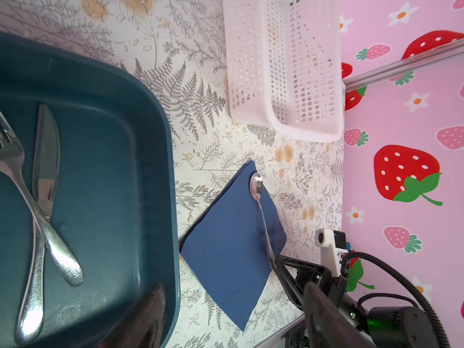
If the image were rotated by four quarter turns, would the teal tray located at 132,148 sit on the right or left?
left
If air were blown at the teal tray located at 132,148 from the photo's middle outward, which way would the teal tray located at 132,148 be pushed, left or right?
left
